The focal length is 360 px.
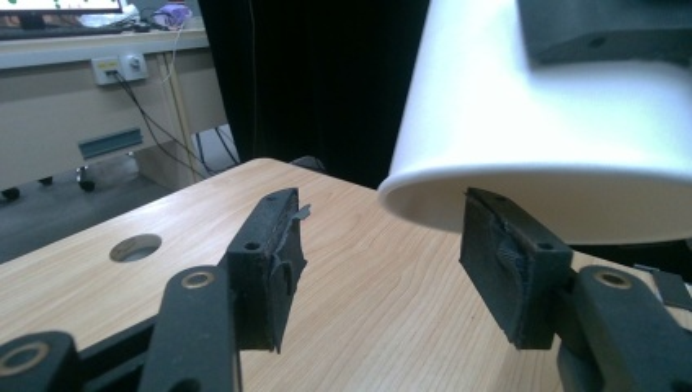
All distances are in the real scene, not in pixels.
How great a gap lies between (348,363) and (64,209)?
6.107ft

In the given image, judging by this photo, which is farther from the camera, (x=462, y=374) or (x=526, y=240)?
(x=462, y=374)

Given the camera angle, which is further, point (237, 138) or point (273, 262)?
point (237, 138)

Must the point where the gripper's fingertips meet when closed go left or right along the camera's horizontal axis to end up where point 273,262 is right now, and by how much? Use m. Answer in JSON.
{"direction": "left", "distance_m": 0.026}

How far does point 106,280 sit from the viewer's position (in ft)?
1.079

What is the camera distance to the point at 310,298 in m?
0.303

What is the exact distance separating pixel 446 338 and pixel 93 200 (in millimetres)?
1900

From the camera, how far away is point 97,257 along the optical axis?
361 mm

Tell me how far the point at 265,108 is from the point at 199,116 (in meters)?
0.357

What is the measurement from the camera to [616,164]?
69 mm

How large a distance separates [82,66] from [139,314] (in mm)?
1240

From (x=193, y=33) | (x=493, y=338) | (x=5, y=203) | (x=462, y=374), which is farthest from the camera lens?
(x=5, y=203)

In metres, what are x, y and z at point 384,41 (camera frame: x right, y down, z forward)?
(0.119, -0.487, 1.114)

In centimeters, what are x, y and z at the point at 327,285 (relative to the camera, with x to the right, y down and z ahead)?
(-1.7, 7.9, 31.6)

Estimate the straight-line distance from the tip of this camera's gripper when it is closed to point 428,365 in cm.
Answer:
17.6

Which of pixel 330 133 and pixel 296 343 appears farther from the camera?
pixel 330 133

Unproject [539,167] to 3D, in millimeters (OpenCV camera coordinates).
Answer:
(42, -6, 77)

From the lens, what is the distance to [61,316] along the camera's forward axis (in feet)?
0.956

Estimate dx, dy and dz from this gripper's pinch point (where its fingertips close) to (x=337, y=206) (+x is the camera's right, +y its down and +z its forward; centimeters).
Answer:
(-2.1, 0.5, 32.3)

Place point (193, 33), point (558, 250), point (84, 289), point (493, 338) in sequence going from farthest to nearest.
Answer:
point (193, 33) > point (84, 289) > point (493, 338) > point (558, 250)

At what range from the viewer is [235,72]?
52.56 inches

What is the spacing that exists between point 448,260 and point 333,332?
13.6cm

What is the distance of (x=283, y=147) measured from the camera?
152.1 centimetres

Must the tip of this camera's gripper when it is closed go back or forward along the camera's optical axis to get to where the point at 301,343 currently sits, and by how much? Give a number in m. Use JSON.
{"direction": "forward", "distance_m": 0.148}

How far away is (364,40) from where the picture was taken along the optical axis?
3.784 ft

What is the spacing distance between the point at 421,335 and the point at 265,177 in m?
0.335

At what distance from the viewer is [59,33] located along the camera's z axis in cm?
123.3
